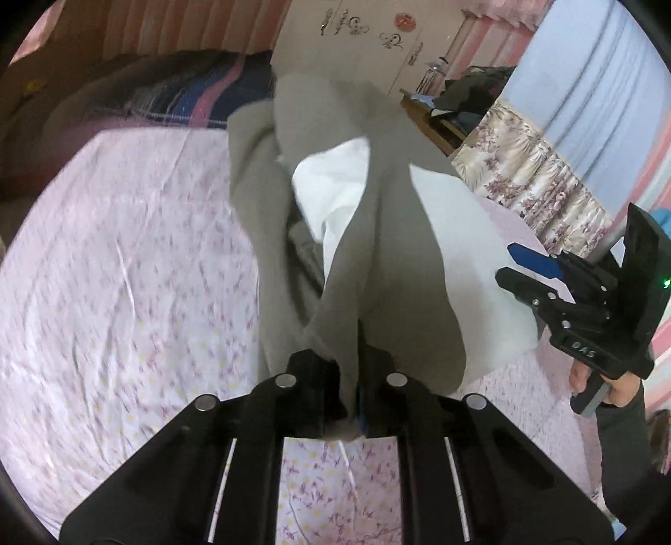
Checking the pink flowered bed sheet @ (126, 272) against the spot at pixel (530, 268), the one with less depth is the pink flowered bed sheet @ (126, 272).
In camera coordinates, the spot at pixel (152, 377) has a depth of 12 cm.
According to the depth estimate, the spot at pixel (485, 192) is 52 cm from the camera.
